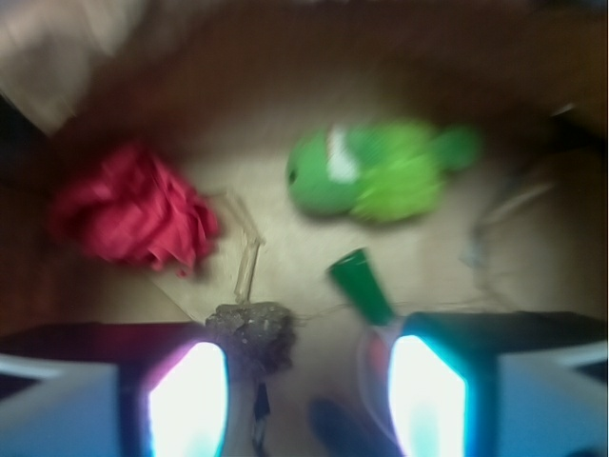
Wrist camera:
(1) How far away from the viewer does the spot at pixel (554,291) sit (centimetres)?
Solution: Maybe 12.7 centimeters.
(2) Would the spot at pixel (185,238) be farther from the viewpoint than the spot at pixel (44,36)?
Solution: Yes
(3) Roughly how far is the spot at pixel (163,81) from the spot at pixel (353,397) in the actual scene (centimetres)?
Solution: Close to 14.2 centimeters.
(4) The spot at pixel (360,193) is how far from the camera (centimetres)?
Solution: The depth is 11.8 centimeters.
